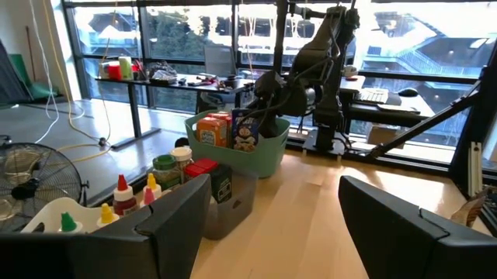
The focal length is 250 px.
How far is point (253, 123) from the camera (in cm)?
66.0
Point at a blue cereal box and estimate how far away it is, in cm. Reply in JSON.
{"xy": [245, 132], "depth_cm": 67.1}
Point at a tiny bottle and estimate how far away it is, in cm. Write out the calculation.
Location: (67, 221)
Opposite edges: (60, 221), (82, 225)
Apparent span = √((82 - 60)² + (225 - 221)²) = 22 px
True span ≈ 2.9 cm
Depth = focal length · true span / apparent span = 250 · 2.9 / 22 = 33.0 cm
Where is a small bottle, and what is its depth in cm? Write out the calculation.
Location: (107, 215)
Opposite edges: (97, 224), (111, 211)
Apparent span = √((111 - 97)² + (224 - 211)²) = 19 px
True span ≈ 2.6 cm
Depth = focal length · true span / apparent span = 250 · 2.6 / 19 = 34.2 cm
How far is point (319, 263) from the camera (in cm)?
40.4
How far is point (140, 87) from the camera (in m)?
4.313
